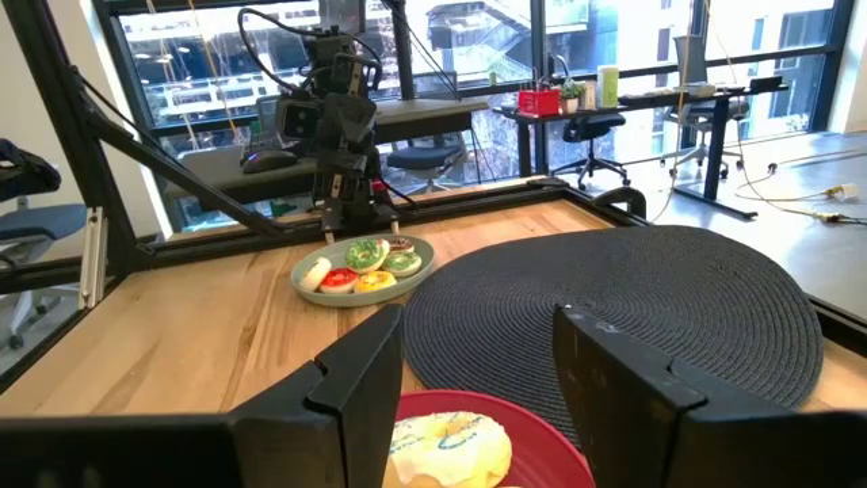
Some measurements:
[request] How much farther forward along the tool axis is the pale grey-green round plate at x=344, y=300 than the fingertips in m?
[reply] roughly 0.346m
[request] What side-to-side motion aligns the claw with the pale grey-green round plate at x=344, y=300 in m?
[reply] left: 0.118m
